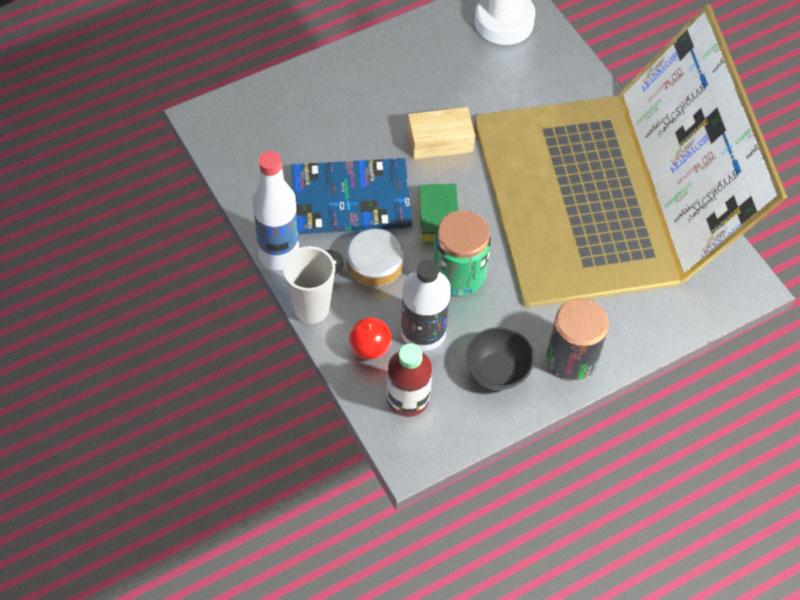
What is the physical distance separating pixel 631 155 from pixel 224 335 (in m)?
1.220

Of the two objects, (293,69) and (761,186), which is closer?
(761,186)

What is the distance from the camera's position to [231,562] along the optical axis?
279.0 centimetres

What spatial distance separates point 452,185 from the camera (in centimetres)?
209.6

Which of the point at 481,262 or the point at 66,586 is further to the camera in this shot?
the point at 66,586

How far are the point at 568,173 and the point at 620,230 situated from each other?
127 mm

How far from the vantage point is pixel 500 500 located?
287.3 cm

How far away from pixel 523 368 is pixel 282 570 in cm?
103.3

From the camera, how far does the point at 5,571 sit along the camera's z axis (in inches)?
109.07

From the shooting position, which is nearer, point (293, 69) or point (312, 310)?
point (312, 310)

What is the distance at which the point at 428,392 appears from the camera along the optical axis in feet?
6.212

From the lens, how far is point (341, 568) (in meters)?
2.789

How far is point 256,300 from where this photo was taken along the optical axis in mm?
3111

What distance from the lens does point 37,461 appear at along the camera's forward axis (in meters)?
2.896

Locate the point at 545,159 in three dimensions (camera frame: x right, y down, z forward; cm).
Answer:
(22.6, -21.9, 214.3)

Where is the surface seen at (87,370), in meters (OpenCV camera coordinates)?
(-0.683, 0.154, 3.010)

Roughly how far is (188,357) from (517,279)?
1.198 metres
